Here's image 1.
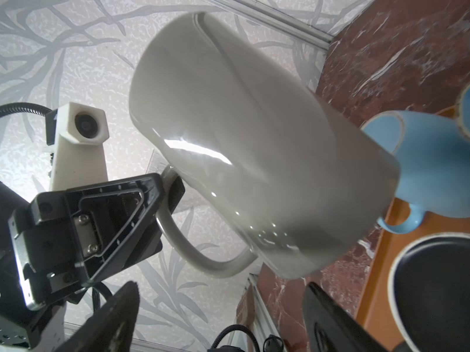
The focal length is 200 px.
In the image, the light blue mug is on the right.
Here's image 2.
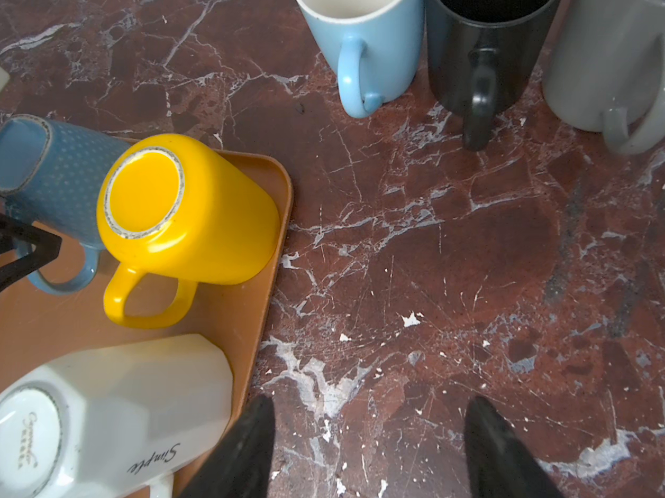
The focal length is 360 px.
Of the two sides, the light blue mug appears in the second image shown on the left.
